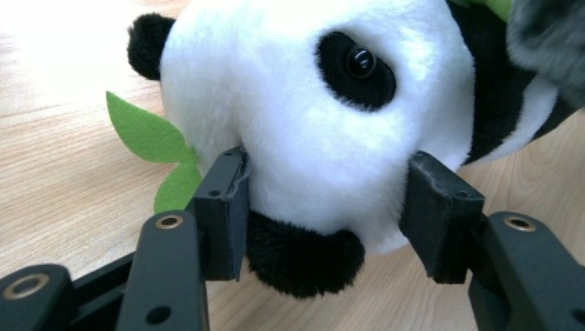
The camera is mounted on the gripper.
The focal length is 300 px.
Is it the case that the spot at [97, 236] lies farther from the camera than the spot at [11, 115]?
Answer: nope
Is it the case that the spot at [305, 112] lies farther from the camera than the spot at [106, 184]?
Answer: nope
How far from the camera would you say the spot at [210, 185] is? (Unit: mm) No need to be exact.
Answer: 77 millimetres
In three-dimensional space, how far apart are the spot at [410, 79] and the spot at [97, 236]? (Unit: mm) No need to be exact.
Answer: 138 millimetres
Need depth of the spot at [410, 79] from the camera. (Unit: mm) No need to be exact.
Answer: 96 millimetres
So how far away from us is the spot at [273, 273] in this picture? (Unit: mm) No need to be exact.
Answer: 88 millimetres
